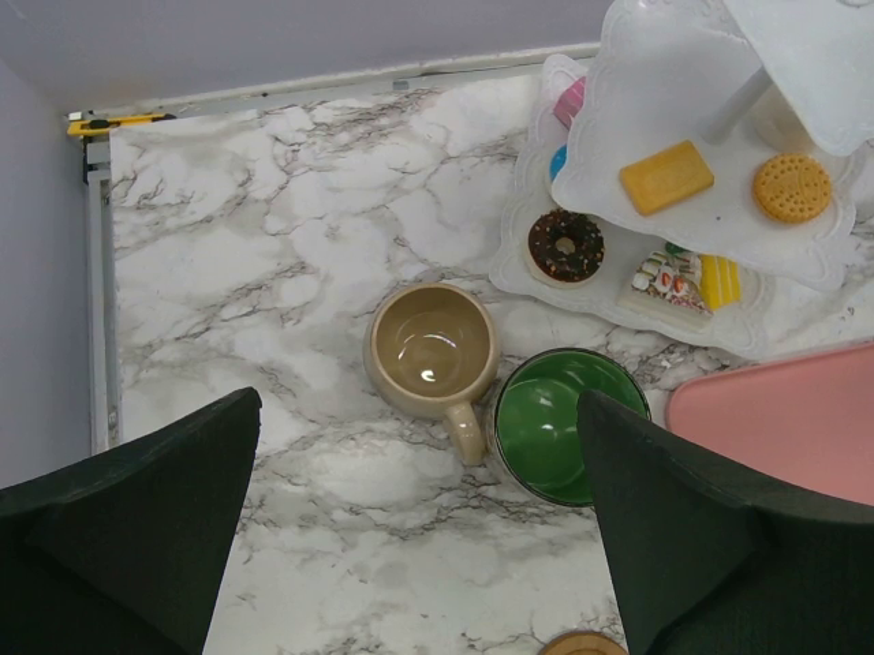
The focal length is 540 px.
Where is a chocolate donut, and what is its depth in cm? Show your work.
Pixel: (566, 244)
Edge pixels: (539, 218), (593, 272)
Apparent span = √((593 − 539)² + (272 − 218)²) = 76 px
Actual span ≈ 6.5 cm
Distance from the camera = focal length × actual span ÷ apparent span = 540 × 6.5 ÷ 76 = 46.2 cm
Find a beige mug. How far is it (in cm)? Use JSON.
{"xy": [432, 354], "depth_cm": 44.3}
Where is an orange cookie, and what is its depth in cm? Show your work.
Pixel: (790, 184)
Edge pixels: (753, 188), (830, 188)
Apparent span = 830 − 753 = 77 px
Actual span ≈ 4.9 cm
Distance from the camera = focal length × actual span ÷ apparent span = 540 × 4.9 ÷ 77 = 34.4 cm
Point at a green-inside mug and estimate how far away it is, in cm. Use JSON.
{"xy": [533, 419], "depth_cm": 43.4}
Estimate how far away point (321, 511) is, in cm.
42.6
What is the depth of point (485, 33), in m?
0.513
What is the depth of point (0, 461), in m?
0.369
